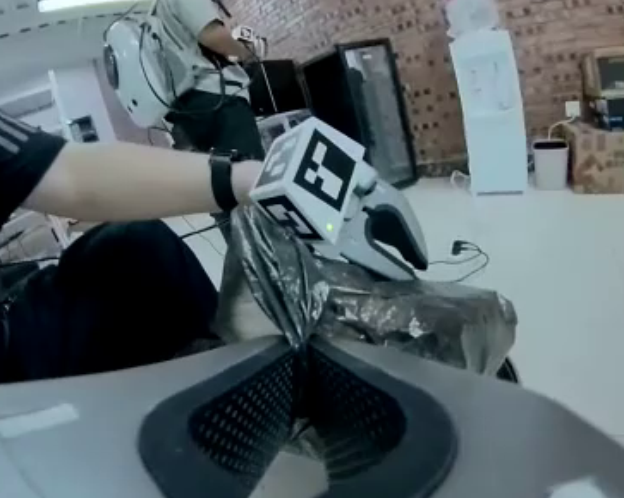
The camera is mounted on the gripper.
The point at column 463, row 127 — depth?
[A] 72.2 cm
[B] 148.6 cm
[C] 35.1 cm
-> [B] 148.6 cm
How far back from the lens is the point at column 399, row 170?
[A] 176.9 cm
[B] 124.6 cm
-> [A] 176.9 cm
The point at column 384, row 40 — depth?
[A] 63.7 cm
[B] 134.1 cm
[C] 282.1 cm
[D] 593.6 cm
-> [B] 134.1 cm
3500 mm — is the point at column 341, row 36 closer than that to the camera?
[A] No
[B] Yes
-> [B] Yes
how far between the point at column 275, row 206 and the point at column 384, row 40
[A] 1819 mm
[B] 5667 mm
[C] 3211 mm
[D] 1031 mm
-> [A] 1819 mm
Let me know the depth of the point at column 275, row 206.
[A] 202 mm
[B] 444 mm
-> [A] 202 mm
